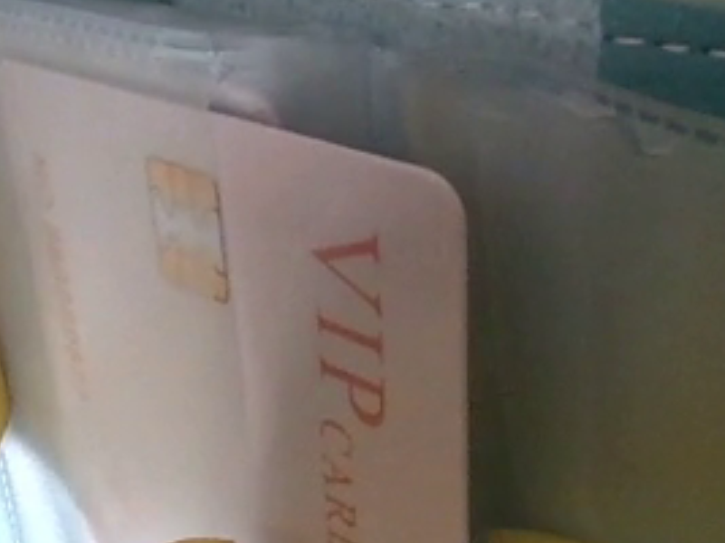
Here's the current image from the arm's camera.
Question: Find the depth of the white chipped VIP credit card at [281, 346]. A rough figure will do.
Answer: approximately 9 centimeters

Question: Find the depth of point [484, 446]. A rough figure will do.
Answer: approximately 9 centimeters

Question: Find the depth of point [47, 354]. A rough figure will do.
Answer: approximately 12 centimeters

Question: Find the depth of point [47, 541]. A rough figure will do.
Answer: approximately 14 centimeters

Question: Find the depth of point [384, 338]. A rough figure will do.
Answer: approximately 8 centimeters

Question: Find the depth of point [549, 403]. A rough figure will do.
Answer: approximately 8 centimeters

